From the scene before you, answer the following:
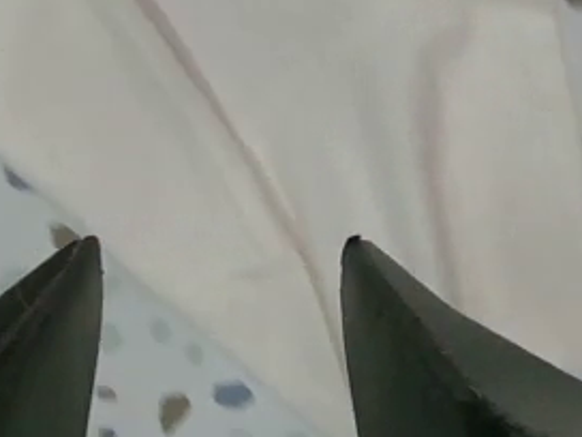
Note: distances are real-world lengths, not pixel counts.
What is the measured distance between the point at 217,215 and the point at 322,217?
4.0 cm

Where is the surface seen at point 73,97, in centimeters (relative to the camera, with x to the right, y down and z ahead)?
(-8.1, -4.5, 30.5)

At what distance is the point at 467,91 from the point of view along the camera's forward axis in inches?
12.01

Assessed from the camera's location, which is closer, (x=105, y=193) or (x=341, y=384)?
(x=105, y=193)

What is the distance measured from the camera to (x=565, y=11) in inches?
11.64

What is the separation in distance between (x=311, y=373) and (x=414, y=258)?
6.3cm

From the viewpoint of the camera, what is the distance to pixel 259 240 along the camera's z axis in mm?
324

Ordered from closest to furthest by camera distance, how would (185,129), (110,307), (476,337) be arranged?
(476,337), (185,129), (110,307)

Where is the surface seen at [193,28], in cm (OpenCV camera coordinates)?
(-3.5, -6.8, 29.7)

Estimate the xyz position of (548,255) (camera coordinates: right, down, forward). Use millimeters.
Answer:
(96, 14, 326)

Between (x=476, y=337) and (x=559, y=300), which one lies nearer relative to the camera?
(x=476, y=337)

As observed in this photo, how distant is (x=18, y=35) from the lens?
0.976 feet

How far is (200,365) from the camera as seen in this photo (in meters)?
0.342

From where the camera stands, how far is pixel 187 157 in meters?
0.313

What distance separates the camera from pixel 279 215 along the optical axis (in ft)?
1.052

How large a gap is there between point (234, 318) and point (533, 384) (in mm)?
249

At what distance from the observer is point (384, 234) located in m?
0.323

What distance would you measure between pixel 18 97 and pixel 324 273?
133mm

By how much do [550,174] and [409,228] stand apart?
2.15 inches

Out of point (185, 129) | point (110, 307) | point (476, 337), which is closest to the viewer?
point (476, 337)

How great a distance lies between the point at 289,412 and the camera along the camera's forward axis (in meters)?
0.348

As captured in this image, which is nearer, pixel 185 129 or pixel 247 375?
pixel 185 129

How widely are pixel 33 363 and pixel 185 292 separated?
237 mm
